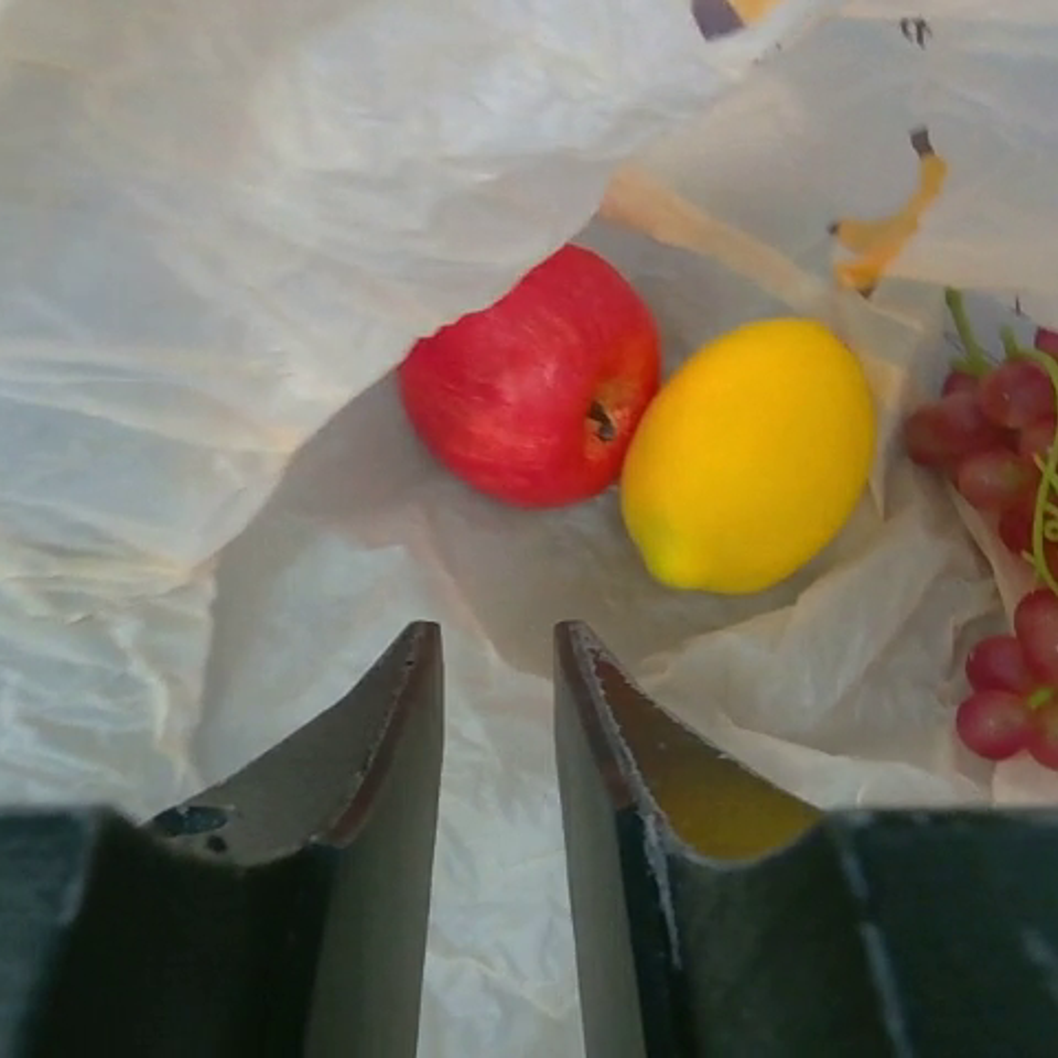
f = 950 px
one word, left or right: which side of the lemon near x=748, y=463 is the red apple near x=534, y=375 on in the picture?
left
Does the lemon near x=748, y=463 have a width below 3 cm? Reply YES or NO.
NO
